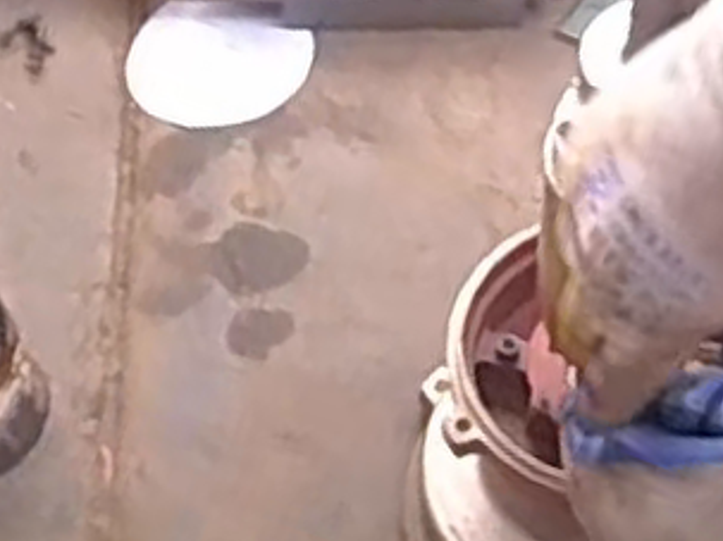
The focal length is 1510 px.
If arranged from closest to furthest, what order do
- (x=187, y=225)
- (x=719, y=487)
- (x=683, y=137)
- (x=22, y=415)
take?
(x=683, y=137), (x=719, y=487), (x=22, y=415), (x=187, y=225)

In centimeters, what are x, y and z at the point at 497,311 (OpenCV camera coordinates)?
(6.9, 2.1, 76.7)

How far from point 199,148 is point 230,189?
1.63 inches

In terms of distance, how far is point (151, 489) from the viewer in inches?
34.94

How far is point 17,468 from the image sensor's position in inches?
35.61

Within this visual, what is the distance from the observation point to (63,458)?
0.905 metres

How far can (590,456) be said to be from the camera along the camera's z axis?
570 millimetres

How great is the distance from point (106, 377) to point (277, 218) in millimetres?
151

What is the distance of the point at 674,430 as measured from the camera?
576 mm

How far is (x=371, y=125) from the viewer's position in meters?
1.022

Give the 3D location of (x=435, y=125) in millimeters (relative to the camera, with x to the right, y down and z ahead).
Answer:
(50, -99, 1023)

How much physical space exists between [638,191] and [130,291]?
0.545 meters

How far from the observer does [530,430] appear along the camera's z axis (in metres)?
0.734

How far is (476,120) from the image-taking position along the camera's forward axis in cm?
102.6

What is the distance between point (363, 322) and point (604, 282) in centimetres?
44.8

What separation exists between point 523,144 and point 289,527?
1.026 ft

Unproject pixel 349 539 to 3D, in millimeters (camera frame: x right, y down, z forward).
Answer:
(-6, 151, 852)

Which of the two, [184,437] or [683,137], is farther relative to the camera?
[184,437]

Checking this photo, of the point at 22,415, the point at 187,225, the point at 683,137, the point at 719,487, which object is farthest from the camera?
the point at 187,225

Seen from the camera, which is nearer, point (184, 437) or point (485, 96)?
point (184, 437)

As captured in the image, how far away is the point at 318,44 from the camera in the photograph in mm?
1059

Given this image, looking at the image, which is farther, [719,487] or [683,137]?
[719,487]
